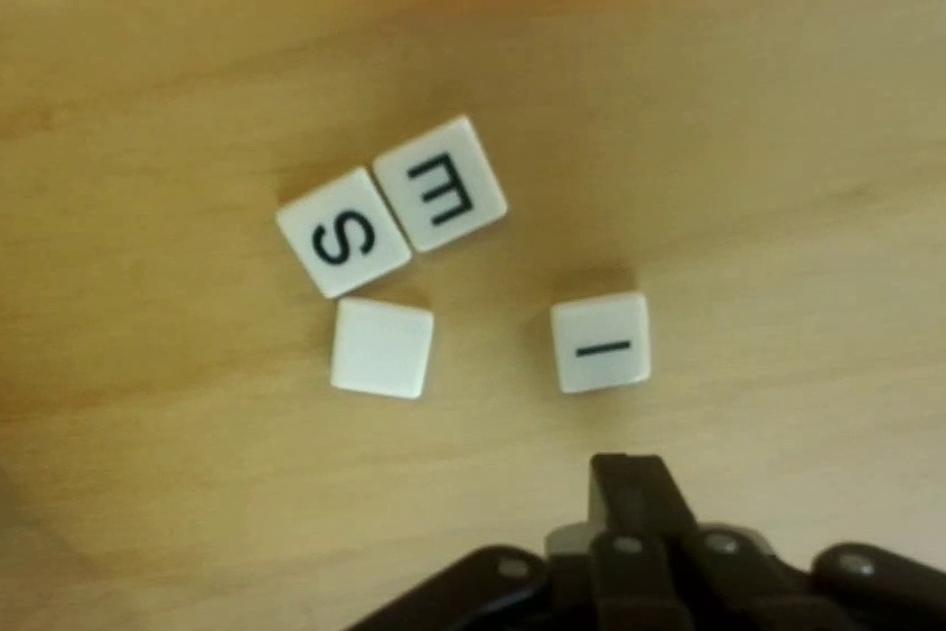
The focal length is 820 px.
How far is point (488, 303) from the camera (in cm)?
16.4
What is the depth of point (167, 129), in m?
0.14
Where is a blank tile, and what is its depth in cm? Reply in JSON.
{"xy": [383, 331], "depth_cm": 16.1}
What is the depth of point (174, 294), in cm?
15.9
